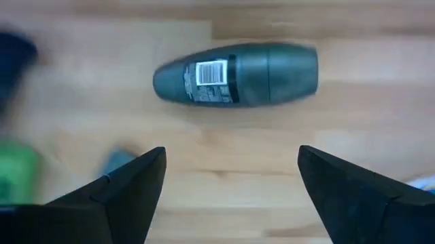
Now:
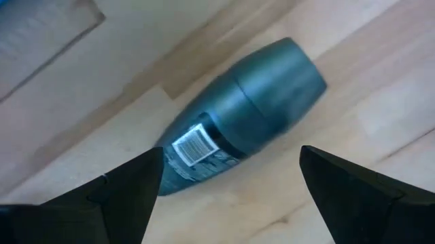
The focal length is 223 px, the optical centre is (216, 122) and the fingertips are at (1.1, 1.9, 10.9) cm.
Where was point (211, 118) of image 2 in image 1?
[235, 63]
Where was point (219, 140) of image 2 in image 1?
[231, 80]
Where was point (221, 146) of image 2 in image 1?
[230, 85]
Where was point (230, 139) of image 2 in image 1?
[238, 86]
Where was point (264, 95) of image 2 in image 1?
[279, 72]
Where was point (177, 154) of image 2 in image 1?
[195, 71]
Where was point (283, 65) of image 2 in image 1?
[301, 62]
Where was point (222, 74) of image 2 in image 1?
[258, 43]
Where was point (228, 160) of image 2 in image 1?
[225, 97]
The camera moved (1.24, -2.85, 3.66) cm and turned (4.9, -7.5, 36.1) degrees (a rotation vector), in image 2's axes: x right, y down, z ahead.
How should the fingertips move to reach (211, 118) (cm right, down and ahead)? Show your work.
Match in image 1: (235, 63)
Lens distortion: small
With the camera's turn undone = (235, 63) rotated by (-4.9, 7.5, -36.1) degrees = (230, 73)
Disparity in y = 73 - 118 = -45 px
Pixels from centre = 73 - 122 = -49 px
Depth = (focal length · move down - pixels from centre · move ahead) / disparity = (223 · (-2.85) - (-49) · 3.66) / (-45) = (-635.55 - (-179.34)) / (-45) = -456.21 / (-45) = 10.1 cm
Right of the camera = (x - centre x) · depth / focal length = (211 - 216) · 10.1 / 223 = -0.2 cm
Down from the camera = (y - centre y) · depth / focal length = (118 - 122) · 10.1 / 223 = -0.2 cm
From the fingertips = (right, down, depth) - fingertips = (-0.2, -0.2, 10.1) - (1.1, 1.9, 10.9) = (-1.3, -2.1, -0.8) cm
If I closed now, would that point be between the fingertips? no
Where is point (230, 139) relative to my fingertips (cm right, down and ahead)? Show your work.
Match in image 1: (238, 86)
Lens distortion: small
With the camera's turn undone = (238, 86) rotated by (-4.9, 7.5, -36.1) degrees = (246, 89)
Disparity in y = 89 - 139 = -50 px
Pixels from centre = 89 - 122 = -33 px
Depth = (focal length · move down - pixels from centre · move ahead) / disparity = (223 · (-2.85) - (-33) · 3.66) / (-50) = (-635.55 - (-120.78)) / (-50) = -514.77 / (-50) = 10.3 cm
Right of the camera = (x - centre x) · depth / focal length = (230 - 216) · 10.3 / 223 = 0.6 cm
Down from the camera = (y - centre y) · depth / focal length = (139 - 122) · 10.3 / 223 = 0.8 cm
From the fingertips = (right, down, depth) - fingertips = (0.6, 0.8, 10.3) - (1.1, 1.9, 10.9) = (-0.5, -1.1, -0.6) cm
If I closed now, would that point be between the fingertips? maybe
